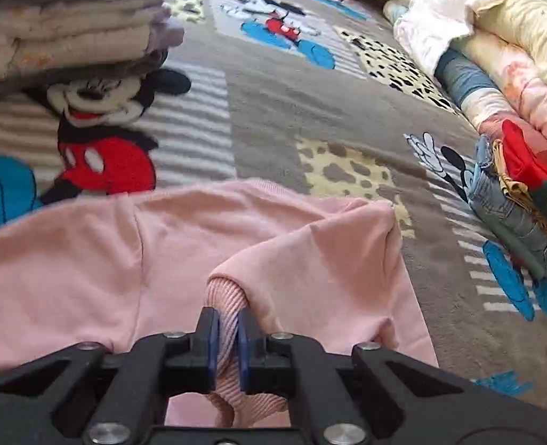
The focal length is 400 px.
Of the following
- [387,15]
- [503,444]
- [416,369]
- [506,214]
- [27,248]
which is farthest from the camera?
[387,15]

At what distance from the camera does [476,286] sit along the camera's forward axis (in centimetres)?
44.5

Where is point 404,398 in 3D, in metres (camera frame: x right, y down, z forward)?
(0.027, 0.035, 0.072)

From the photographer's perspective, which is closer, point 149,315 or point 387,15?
point 149,315

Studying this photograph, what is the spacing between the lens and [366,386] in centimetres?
8.5

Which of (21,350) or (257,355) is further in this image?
(21,350)

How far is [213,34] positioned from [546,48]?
0.716m

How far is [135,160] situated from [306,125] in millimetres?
239

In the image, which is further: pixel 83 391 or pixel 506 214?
pixel 506 214

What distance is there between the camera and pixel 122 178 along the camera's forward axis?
31.6cm

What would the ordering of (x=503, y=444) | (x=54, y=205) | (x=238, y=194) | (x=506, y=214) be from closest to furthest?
1. (x=503, y=444)
2. (x=54, y=205)
3. (x=238, y=194)
4. (x=506, y=214)

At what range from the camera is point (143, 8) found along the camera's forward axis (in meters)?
0.369

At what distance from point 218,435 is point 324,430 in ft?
0.060

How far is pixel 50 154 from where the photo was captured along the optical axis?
0.299 m

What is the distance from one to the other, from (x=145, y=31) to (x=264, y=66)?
0.732 feet

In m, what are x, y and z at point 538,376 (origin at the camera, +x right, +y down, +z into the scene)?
(0.344, 0.190, 0.395)

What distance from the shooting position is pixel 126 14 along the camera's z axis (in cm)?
35.4

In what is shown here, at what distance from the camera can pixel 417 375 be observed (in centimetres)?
8.3

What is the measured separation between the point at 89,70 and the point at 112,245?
22.9 centimetres

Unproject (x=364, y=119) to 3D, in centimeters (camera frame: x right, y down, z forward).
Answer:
(14.2, -15.7, 58.6)

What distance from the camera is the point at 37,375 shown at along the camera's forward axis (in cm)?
7.2

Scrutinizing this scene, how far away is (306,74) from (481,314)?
0.432 metres

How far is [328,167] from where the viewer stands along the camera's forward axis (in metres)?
0.463
